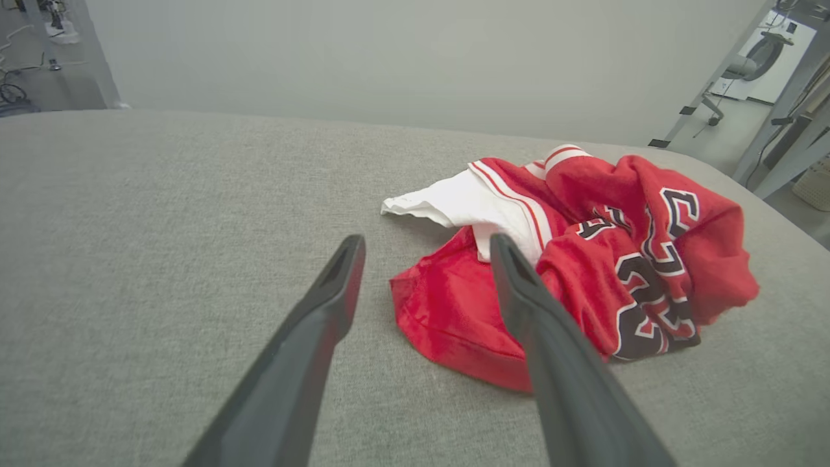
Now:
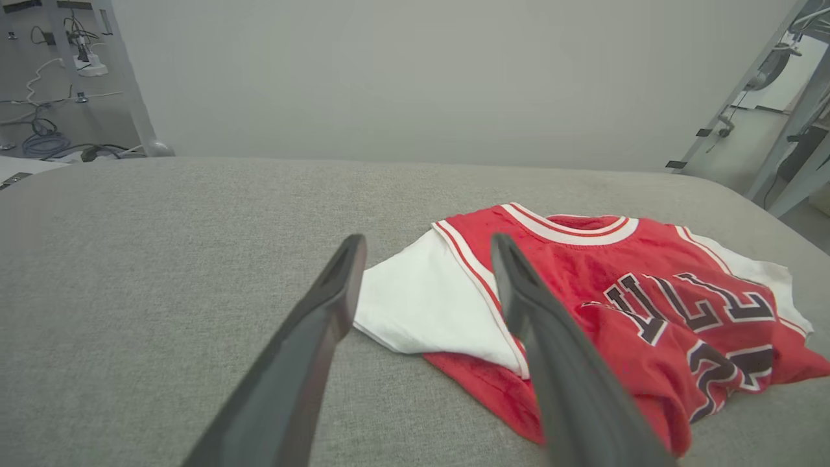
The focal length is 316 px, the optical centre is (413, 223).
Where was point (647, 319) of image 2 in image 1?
moved
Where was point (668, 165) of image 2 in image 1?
[651, 143]
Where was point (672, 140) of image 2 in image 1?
[657, 118]
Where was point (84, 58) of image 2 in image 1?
[58, 25]
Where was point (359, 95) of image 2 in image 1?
[332, 57]
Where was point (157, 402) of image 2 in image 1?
[67, 337]
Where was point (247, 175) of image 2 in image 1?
[199, 126]
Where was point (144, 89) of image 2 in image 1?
[105, 45]
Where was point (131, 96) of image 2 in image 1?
[92, 53]
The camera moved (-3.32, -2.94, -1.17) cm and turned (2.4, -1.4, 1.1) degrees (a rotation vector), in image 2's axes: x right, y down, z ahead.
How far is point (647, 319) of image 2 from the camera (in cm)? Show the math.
In image 1: it moved, so can't triangulate
Depth ≈ 19.5 cm
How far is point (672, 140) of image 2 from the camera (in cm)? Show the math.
In image 1: (657, 118)
Lens distortion: small
With the camera's turn undone = (657, 118) rotated by (-2.4, 1.4, -1.1) degrees = (664, 126)
Shift in y = 126 − 140 = -14 px
Pixels from centre = 126 − 223 = -97 px
Depth = (focal length × move down − pixels from centre × move ahead) / shift = (316 × (-2.94) − (-97) × (-1.17)) / (-14) = (-929.04 − 113.49) / (-14) = -1042.53 / (-14) = 74.5 cm
